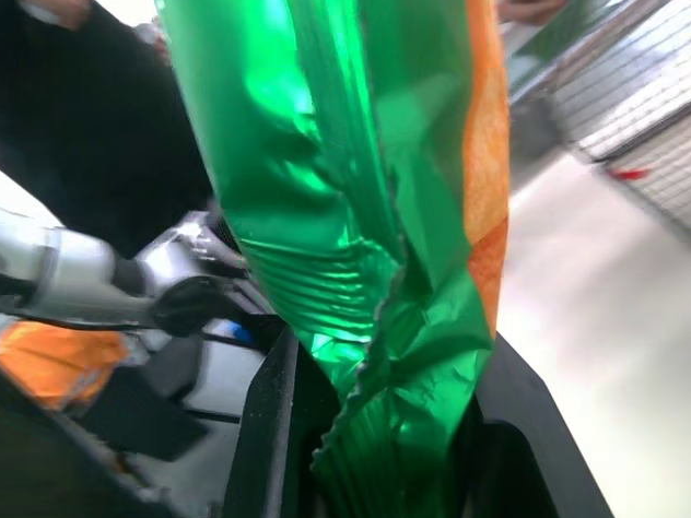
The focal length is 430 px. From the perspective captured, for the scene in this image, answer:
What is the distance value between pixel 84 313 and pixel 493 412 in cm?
32.8

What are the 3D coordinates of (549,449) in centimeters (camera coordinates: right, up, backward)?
(2.7, -2.6, -5.7)

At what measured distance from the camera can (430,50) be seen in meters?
0.05

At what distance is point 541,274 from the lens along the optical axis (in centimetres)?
33.8

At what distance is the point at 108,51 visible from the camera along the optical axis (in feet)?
2.88

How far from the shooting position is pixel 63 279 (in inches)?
11.48

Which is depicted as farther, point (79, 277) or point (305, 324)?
point (79, 277)

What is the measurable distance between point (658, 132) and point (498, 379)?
0.40m

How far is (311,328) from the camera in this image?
6.3cm

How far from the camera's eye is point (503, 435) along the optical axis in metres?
0.06

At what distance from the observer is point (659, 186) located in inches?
12.66

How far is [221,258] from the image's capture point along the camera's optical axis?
366 mm

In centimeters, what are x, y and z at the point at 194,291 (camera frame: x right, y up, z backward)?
(-12.6, -2.7, -35.6)

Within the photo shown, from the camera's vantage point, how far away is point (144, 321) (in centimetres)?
34.6

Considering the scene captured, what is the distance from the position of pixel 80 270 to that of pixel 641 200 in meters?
0.42

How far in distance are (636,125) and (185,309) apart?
0.42m

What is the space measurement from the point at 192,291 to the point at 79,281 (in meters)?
0.08

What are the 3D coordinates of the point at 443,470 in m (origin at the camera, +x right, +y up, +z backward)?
(0.014, -0.030, -0.061)

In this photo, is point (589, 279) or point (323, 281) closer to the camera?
point (323, 281)

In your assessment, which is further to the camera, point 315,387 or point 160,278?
point 160,278

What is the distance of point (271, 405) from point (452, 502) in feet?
0.10
